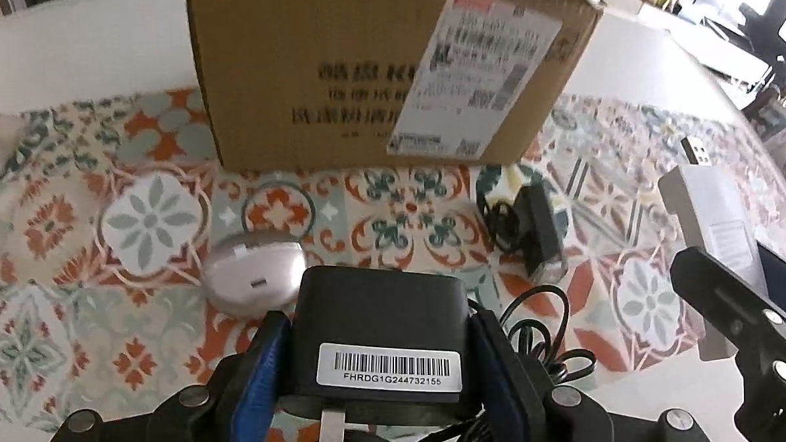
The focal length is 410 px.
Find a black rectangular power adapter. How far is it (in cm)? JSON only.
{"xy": [377, 344], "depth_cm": 10.0}
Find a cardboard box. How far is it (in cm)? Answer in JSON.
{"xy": [316, 9], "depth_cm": 17.7}
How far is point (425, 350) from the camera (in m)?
0.10
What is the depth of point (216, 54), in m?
0.19
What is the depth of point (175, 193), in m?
0.26
